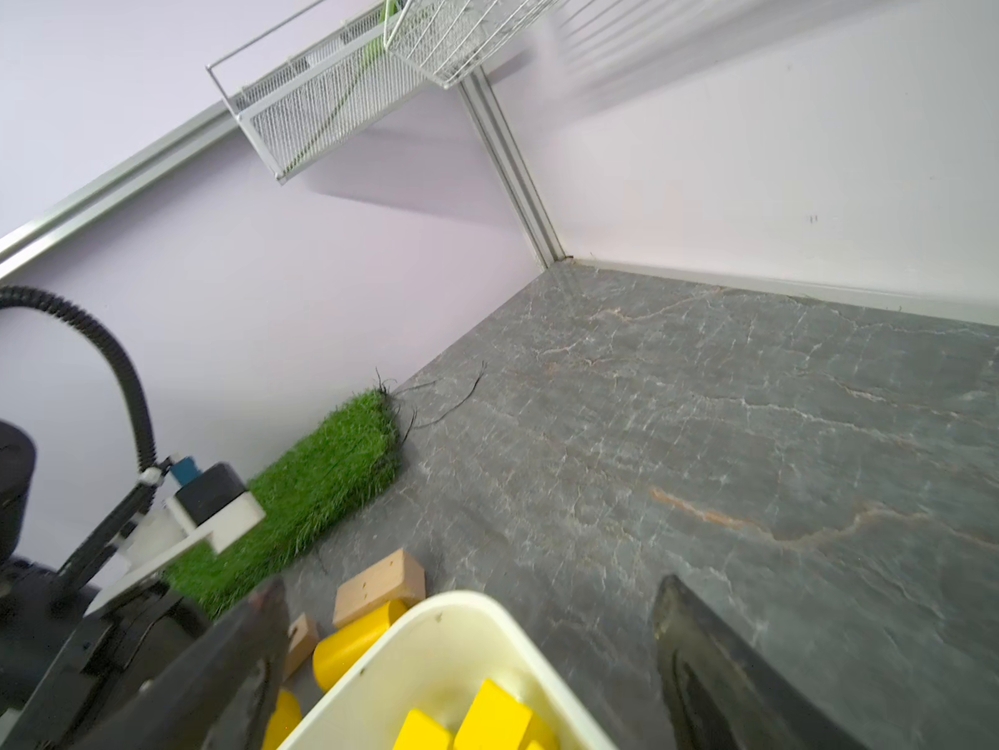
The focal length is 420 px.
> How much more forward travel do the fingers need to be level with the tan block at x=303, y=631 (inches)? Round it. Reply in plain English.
6 in in the pointing direction.
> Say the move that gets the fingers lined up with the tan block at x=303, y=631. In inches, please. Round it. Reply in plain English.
5 in to the left and 9 in down in the gripper frame.
